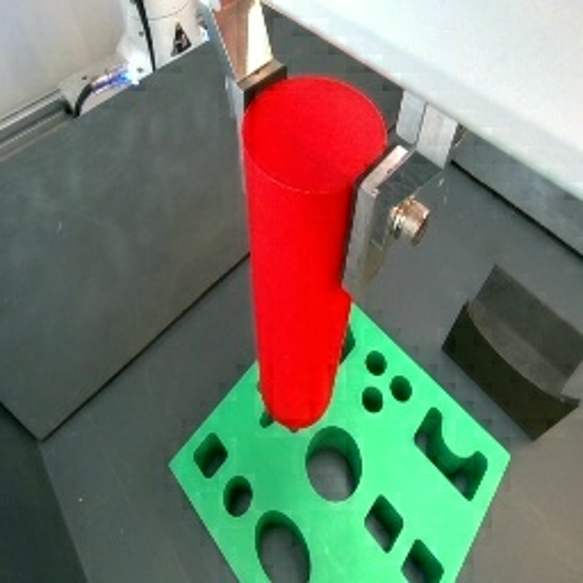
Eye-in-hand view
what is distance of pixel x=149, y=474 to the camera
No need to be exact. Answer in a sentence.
From the viewpoint of this photo, pixel x=149, y=474 is 15 in away.
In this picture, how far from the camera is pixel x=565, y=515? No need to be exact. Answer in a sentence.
Measured from the camera, pixel x=565, y=515 is 14 in away.
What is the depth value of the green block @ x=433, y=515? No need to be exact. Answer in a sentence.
The distance between the lens and the green block @ x=433, y=515 is 12 in.
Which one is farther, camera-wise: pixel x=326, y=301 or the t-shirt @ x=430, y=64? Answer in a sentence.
I can't spot any t-shirt.
